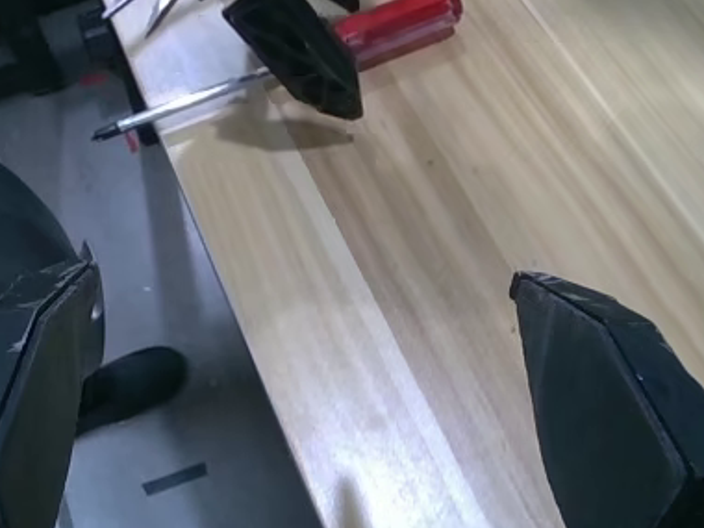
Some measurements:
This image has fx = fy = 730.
which nearer the surface at column 475, row 514 vs the surface at column 658, row 441 = surface at column 658, row 441
the surface at column 391, row 139 distance from viewpoint (cm) = 33.3
the surface at column 397, row 419 z-depth (cm) = 28.6
dist the surface at column 391, row 139 to the surface at column 397, row 419 (cm) = 12.4
